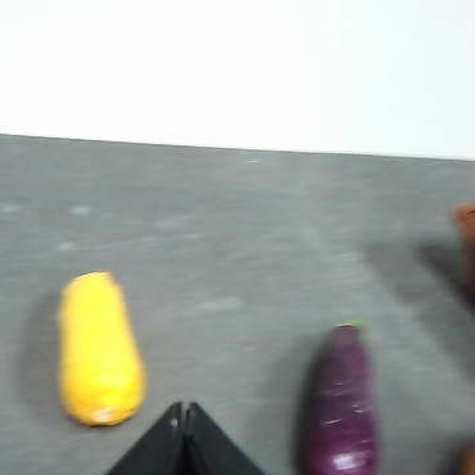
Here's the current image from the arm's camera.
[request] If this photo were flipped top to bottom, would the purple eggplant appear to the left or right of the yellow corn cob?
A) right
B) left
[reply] A
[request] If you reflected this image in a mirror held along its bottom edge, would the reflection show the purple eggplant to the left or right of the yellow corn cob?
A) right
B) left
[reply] A
